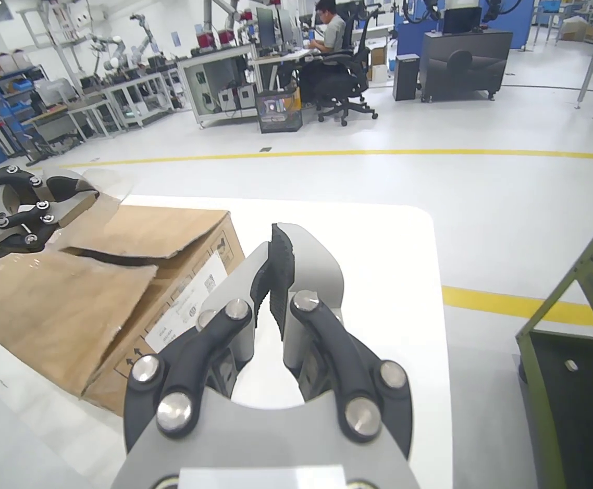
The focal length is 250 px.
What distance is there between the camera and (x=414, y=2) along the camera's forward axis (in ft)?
9.49

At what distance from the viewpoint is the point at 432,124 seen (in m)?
2.48

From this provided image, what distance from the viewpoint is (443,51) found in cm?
267.5

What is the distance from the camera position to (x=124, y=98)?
4.29 m

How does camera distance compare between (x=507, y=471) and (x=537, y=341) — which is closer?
(x=507, y=471)

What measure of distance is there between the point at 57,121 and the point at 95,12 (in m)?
2.60

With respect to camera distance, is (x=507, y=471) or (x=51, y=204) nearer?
(x=51, y=204)

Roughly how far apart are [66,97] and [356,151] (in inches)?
213.33

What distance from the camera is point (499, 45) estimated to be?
2.50 m

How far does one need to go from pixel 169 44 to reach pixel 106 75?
1.61 m

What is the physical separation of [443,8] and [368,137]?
198.3 cm

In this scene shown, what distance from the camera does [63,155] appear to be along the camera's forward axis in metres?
3.81

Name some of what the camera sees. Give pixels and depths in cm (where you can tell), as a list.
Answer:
- green metal rack (566, 342)
- white table (358, 248): 47.2 cm
- cardboard box (55, 300): 23.2 cm

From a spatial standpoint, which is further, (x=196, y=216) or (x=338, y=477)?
(x=196, y=216)

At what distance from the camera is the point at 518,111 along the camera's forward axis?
2473 mm

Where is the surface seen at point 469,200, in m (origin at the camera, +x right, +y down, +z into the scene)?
(1.021, -0.259, 1.534)

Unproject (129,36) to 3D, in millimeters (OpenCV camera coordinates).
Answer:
(-3481, -4375, 4684)

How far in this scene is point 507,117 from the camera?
7.866ft
